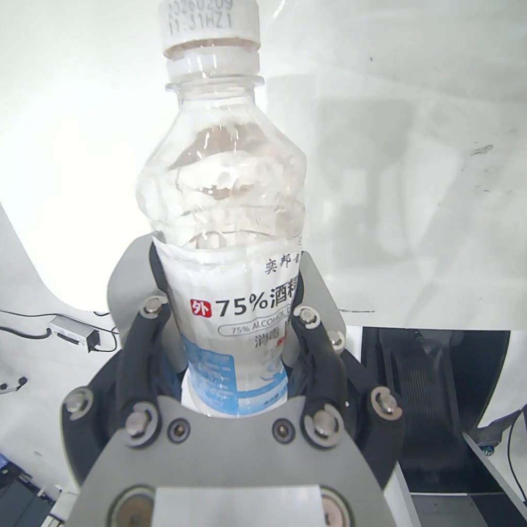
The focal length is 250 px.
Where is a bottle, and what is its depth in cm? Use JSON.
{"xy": [219, 191], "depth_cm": 7.4}
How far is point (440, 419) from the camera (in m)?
0.558
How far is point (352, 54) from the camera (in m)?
0.105
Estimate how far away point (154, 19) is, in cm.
11.4
